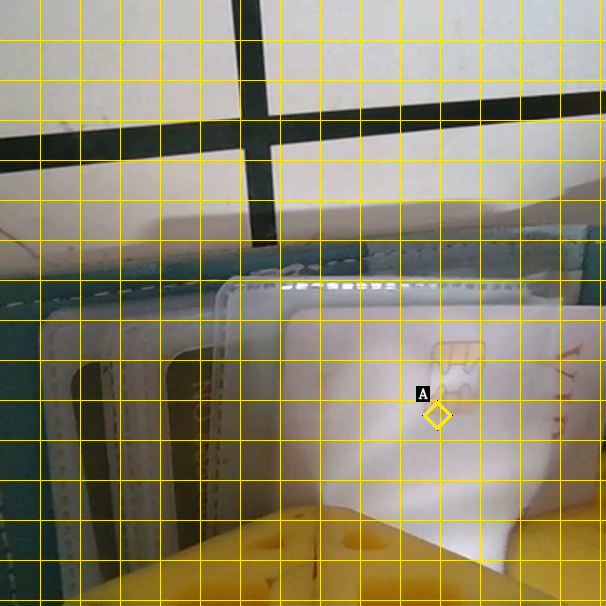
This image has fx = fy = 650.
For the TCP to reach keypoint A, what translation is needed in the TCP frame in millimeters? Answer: 18 millimeters right, 15 millimeters up and 10 millimeters forward
